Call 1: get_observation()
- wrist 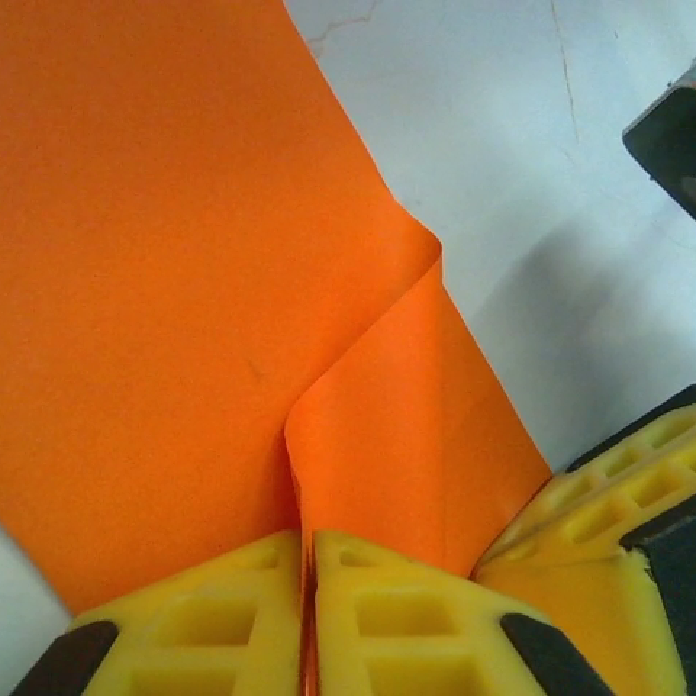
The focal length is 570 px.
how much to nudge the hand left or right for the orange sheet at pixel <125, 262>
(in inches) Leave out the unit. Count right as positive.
-1.1

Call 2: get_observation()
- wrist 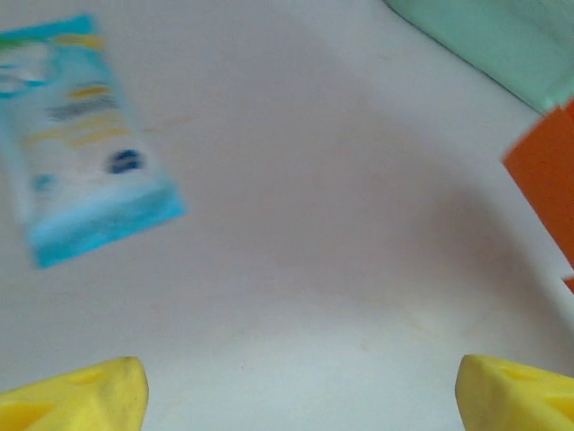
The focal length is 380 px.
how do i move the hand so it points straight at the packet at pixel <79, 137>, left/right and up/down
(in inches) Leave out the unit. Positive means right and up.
-5.8, +0.8

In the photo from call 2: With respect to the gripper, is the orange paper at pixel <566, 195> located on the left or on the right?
right

